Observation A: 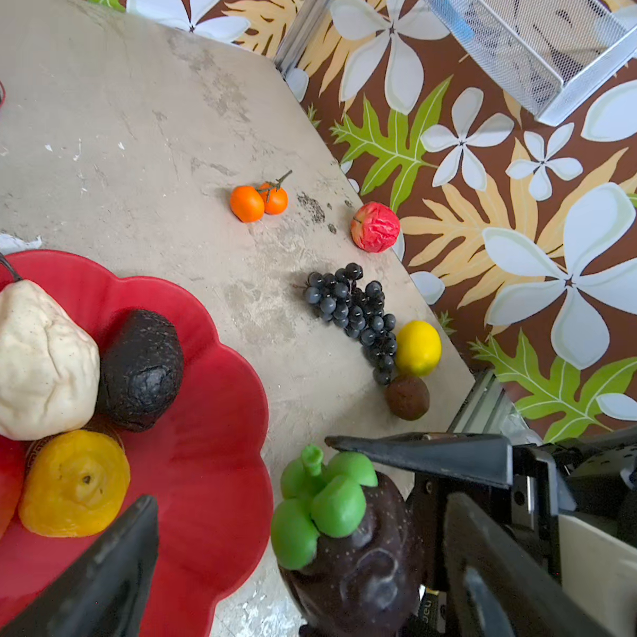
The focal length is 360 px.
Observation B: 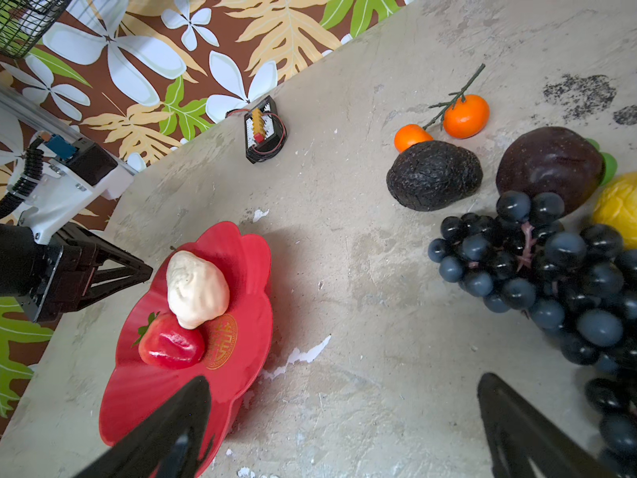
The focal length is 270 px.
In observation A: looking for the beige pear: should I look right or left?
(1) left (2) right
1
